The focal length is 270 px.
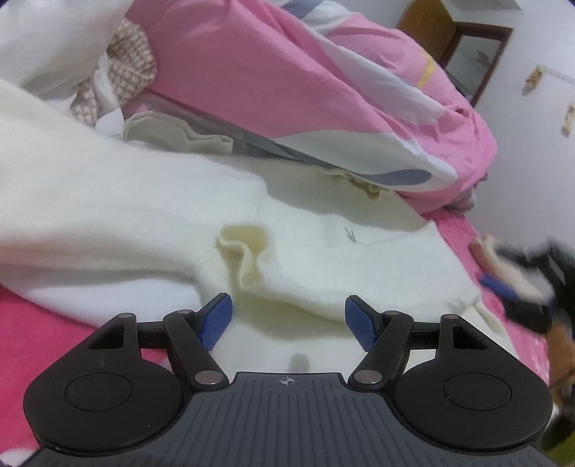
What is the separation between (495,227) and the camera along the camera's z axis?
1318mm

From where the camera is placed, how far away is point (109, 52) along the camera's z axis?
0.706ft

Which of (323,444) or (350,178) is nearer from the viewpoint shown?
(323,444)

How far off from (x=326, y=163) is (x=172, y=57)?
24.2 centimetres

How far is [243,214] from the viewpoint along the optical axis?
0.832 ft

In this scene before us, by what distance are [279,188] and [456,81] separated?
279.7cm

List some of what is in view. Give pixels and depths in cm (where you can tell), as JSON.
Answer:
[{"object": "checked cloth", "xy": [126, 65], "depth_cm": 22.6}, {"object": "fluffy cream-white garment", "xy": [144, 201]}, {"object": "curled cream cuff", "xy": [246, 252]}]

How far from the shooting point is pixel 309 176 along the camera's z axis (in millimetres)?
359

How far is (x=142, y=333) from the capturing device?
0.272 feet

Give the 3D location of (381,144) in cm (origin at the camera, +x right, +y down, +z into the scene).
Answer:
(11.7, -11.9, 31.1)

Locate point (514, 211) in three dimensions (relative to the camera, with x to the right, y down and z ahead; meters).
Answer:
(1.362, -0.164, 1.200)

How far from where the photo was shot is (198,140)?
282 millimetres

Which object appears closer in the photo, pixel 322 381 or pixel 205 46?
pixel 322 381

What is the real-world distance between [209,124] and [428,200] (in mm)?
439

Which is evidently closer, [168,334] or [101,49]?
[168,334]

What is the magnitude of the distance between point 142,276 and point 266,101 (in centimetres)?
21.7

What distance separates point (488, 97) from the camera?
1.444 metres

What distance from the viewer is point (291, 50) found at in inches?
9.29
